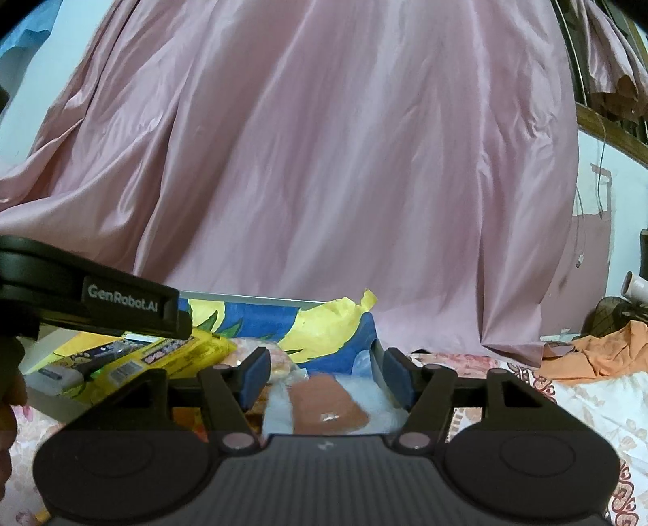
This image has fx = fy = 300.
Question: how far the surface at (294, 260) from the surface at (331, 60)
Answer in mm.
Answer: It comes to 357 mm.

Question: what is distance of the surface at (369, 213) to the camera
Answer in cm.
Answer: The depth is 45.5 cm.

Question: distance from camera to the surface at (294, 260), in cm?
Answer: The camera is 46.8 cm from the surface at (294, 260).

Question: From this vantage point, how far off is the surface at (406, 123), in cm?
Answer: Close to 41.4 cm.

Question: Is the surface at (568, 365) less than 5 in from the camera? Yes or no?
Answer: No

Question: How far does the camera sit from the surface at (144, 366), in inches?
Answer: About 6.7 in from the camera.

